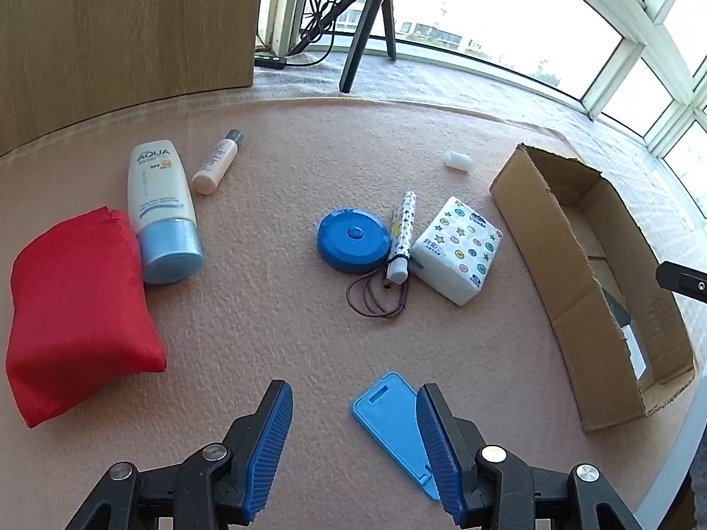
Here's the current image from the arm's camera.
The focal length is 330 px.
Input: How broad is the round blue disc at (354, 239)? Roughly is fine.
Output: 5 centimetres
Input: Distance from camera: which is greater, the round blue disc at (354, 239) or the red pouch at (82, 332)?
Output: the round blue disc
